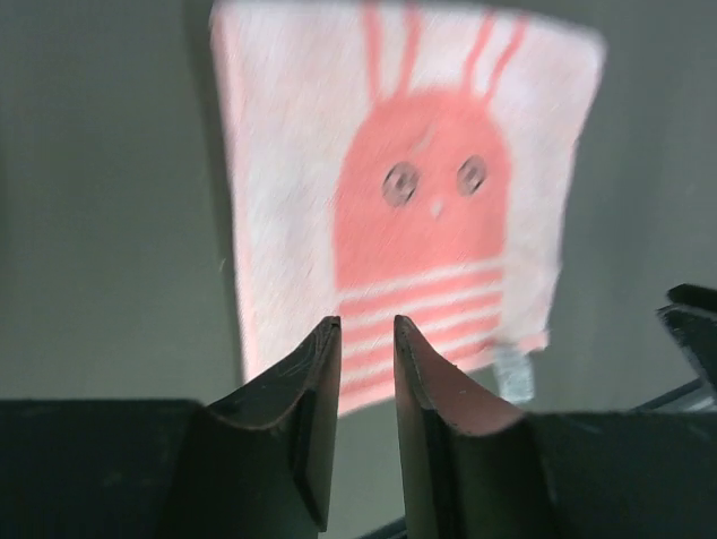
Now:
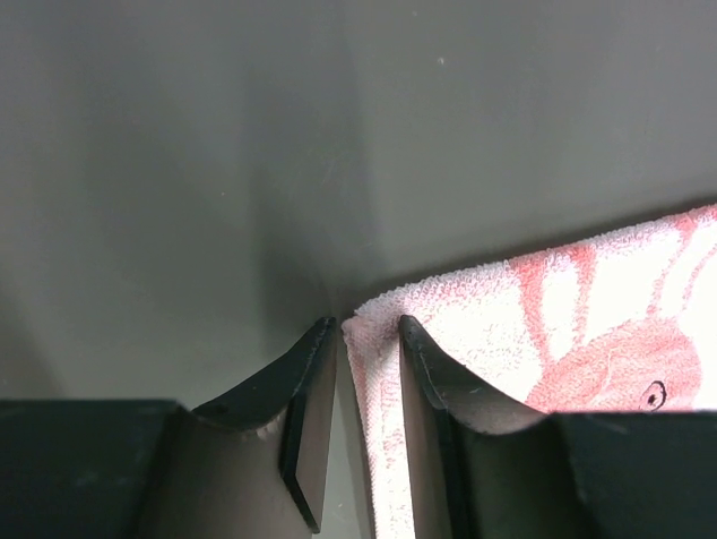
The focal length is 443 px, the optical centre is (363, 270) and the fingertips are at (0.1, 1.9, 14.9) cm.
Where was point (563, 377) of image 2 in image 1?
[390, 120]
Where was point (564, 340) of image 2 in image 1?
[390, 75]
